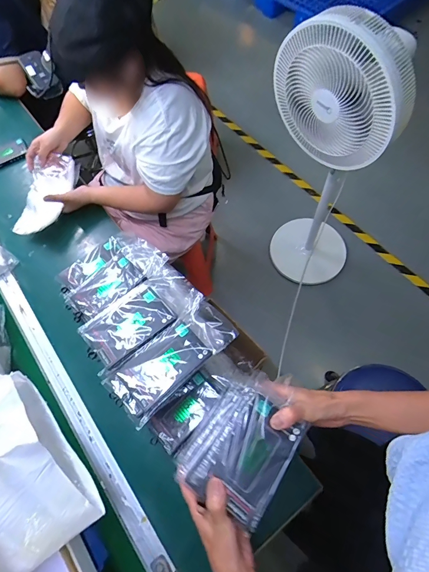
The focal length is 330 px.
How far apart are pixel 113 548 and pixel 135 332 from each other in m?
0.411

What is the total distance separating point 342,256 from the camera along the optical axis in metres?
1.552

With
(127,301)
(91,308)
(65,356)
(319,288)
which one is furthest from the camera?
(319,288)

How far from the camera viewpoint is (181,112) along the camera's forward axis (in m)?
0.764

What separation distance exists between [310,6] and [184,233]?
1.721 meters

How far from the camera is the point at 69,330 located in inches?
31.91

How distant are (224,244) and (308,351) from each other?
66.9 cm

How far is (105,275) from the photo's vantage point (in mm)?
662

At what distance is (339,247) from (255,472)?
134.0cm

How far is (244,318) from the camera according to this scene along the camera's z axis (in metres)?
1.666

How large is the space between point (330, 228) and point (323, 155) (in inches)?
31.16

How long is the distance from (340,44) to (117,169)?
2.071 ft

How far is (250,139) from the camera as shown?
1882mm

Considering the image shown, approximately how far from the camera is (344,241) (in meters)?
1.594

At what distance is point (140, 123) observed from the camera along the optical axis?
76.5cm

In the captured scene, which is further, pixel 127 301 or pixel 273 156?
pixel 273 156

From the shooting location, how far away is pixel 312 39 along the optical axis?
67.4 centimetres

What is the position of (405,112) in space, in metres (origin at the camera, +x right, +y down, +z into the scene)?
(0.358, -0.327, 0.625)

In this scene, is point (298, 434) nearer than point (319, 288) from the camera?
Yes

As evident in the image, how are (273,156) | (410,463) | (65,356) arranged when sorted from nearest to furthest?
(410,463)
(65,356)
(273,156)

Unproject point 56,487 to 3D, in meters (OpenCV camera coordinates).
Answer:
(-0.187, 0.239, 0.396)

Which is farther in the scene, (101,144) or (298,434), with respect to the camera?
(101,144)

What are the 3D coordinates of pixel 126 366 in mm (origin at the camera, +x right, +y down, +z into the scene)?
(-139, 127, 527)
